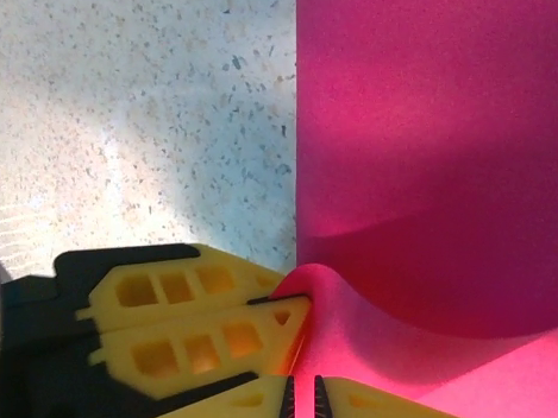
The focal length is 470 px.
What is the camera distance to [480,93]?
0.316 ft

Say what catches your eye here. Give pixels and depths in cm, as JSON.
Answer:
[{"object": "paper", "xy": [475, 115], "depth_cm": 9.8}]

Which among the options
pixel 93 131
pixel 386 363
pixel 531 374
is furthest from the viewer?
pixel 93 131

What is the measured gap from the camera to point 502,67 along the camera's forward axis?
0.09 m

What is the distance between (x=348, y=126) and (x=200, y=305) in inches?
2.43

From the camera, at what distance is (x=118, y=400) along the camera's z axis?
0.323ft

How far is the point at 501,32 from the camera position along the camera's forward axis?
3.57 inches

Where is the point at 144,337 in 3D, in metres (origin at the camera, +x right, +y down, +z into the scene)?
(-0.032, 0.031, 0.111)

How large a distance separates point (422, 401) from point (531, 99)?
8.3cm

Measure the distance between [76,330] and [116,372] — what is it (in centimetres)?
1.4

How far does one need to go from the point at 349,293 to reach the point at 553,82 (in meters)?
0.07

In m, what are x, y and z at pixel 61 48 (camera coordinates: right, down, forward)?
(-0.119, -0.088, 0.262)

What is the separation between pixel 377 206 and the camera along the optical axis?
0.12 metres

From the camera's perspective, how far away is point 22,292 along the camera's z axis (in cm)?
11.0

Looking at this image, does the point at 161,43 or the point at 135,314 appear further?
the point at 161,43

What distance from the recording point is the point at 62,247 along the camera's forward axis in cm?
34.7

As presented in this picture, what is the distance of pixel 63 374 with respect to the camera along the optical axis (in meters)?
0.10

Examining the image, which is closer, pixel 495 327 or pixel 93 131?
pixel 495 327
